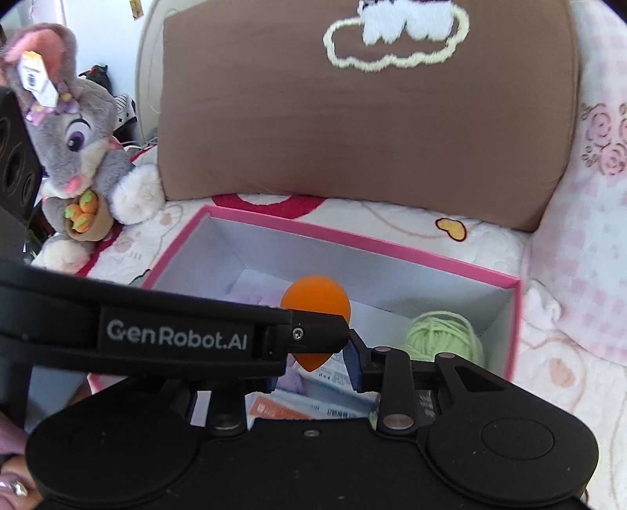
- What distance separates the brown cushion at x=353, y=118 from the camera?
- Roughly 27 cm.
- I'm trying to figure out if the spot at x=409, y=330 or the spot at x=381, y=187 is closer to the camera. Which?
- The spot at x=409, y=330.
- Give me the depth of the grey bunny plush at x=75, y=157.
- Roughly 30 cm.
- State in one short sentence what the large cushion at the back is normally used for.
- It is used to support or rest your back or head comfortably.
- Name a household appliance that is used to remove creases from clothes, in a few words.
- A clothes iron
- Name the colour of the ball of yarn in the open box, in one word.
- Green
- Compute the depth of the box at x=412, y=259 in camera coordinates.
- Roughly 20 cm.
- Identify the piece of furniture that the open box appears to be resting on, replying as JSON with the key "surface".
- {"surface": "bed"}
